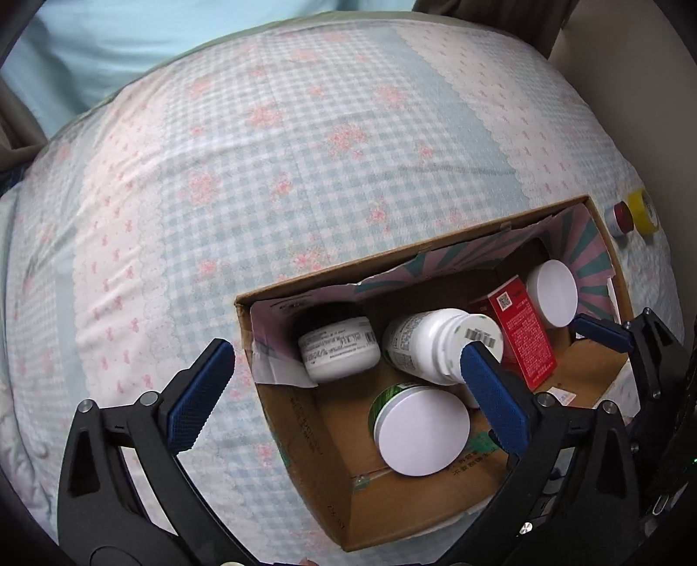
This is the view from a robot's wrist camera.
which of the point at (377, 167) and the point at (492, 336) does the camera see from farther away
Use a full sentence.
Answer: Out of the point at (377, 167) and the point at (492, 336), the one further from the camera is the point at (377, 167).
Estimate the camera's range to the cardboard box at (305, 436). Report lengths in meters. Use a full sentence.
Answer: In camera coordinates, the cardboard box at (305, 436) has a depth of 0.144 m.
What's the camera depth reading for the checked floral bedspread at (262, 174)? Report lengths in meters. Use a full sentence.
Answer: From where the picture was taken, the checked floral bedspread at (262, 174) is about 0.262 m away.
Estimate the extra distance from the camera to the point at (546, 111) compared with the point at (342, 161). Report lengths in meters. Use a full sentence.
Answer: Subtracting the depth of the point at (342, 161) from that of the point at (546, 111) gives 0.066 m.
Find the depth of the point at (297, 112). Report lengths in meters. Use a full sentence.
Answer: The distance from the camera to the point at (297, 112) is 0.287 m.
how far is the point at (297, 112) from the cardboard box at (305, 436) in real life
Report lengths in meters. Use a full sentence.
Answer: The distance separating the cardboard box at (305, 436) and the point at (297, 112) is roughly 0.332 m.
